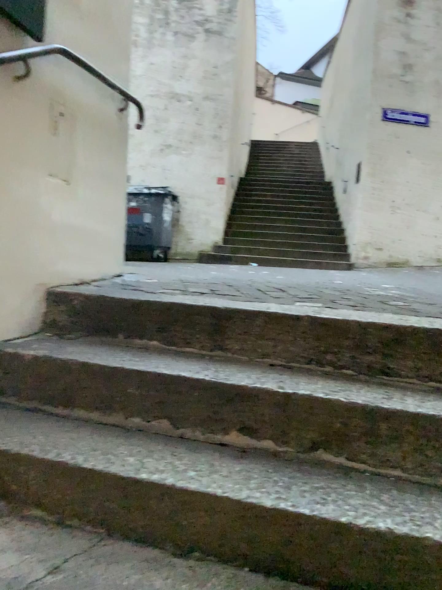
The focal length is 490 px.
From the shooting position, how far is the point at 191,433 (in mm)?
1352

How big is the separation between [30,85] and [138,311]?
0.90 metres

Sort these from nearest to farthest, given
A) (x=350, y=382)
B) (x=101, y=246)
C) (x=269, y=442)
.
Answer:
(x=269, y=442) → (x=350, y=382) → (x=101, y=246)

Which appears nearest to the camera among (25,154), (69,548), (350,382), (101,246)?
(69,548)

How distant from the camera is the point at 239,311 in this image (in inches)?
63.4

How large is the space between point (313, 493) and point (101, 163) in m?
1.83

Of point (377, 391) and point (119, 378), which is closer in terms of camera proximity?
point (377, 391)

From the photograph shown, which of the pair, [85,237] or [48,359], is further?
[85,237]

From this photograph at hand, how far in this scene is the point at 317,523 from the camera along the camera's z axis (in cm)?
101

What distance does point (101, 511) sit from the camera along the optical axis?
1113 mm

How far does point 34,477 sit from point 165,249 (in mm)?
1742

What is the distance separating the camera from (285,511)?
1.02 metres

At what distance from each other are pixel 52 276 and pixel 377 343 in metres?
1.26

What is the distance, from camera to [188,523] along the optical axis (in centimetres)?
108

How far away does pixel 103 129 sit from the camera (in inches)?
93.3

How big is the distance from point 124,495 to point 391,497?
0.60 meters

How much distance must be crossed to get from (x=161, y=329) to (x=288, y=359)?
44cm

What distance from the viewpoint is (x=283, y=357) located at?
5.11 feet

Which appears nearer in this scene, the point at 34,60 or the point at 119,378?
the point at 119,378

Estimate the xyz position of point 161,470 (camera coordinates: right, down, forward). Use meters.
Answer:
(-0.14, 0.42, 1.14)

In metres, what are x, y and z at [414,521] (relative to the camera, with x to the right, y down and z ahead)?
(0.40, 0.48, 1.00)

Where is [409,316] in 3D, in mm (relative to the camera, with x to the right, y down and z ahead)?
(659, 94, 1700)

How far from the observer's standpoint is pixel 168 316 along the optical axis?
166 cm
